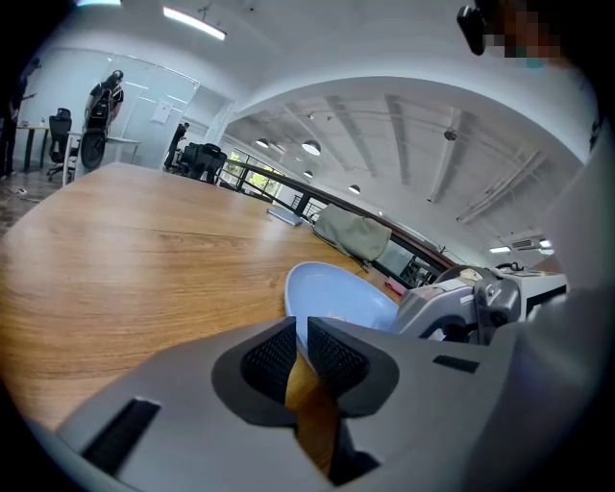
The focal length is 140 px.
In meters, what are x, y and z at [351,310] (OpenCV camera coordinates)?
(0.068, 0.096, 0.199)

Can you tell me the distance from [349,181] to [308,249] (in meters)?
5.749

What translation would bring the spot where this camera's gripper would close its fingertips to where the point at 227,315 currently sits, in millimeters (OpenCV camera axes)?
(-80, 11, 7)

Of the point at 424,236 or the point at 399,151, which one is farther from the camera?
the point at 424,236

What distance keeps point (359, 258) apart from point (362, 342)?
557 mm

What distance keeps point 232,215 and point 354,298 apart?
1.164 feet

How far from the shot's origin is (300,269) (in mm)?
228

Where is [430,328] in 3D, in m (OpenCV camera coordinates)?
(0.115, 0.075, 0.097)

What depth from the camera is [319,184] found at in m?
5.735

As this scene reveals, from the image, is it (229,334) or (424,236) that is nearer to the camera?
(229,334)

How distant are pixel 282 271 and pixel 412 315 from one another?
192 millimetres

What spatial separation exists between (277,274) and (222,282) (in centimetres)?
9.0

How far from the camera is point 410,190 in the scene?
422.8 cm

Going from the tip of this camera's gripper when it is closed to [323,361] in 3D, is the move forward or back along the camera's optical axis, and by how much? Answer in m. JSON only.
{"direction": "back", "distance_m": 0.030}

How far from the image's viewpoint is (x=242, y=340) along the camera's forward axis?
65 mm

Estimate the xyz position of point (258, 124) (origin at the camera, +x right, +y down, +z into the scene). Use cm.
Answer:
(-166.1, -437.0, 413.2)

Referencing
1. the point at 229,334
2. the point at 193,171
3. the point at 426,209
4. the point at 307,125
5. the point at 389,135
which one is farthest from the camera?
the point at 426,209

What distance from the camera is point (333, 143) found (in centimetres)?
418.1

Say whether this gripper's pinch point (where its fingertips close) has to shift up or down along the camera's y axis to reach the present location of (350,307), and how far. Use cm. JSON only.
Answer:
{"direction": "down", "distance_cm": 4.1}

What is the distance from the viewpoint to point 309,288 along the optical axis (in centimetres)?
21.4

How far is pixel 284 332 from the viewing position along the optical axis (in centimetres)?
8.8

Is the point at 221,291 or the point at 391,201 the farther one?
the point at 391,201

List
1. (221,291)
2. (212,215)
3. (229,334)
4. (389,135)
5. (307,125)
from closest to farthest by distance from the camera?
1. (229,334)
2. (221,291)
3. (212,215)
4. (389,135)
5. (307,125)

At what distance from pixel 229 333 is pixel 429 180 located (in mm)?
5369

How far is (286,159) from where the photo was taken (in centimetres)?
529.5

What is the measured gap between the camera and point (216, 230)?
0.251 m

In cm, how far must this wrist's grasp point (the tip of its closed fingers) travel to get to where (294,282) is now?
9.1
